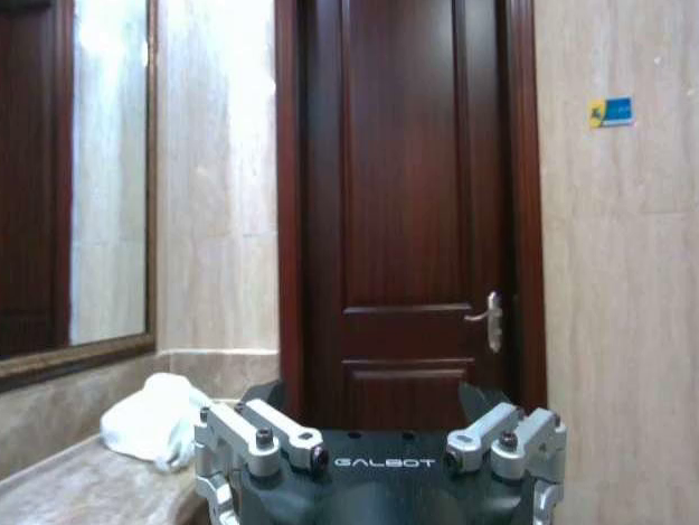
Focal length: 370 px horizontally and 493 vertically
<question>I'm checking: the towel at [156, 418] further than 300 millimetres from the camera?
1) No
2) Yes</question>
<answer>2)</answer>
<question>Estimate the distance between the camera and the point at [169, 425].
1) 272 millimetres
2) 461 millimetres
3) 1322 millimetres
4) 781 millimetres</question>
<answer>4)</answer>
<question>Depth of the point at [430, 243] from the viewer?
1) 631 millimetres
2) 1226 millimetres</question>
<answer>2)</answer>
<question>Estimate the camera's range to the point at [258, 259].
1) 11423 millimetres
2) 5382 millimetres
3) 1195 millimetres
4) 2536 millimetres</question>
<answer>3)</answer>
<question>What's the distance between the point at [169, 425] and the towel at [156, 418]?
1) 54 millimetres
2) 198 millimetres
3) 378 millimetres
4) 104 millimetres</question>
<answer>1)</answer>
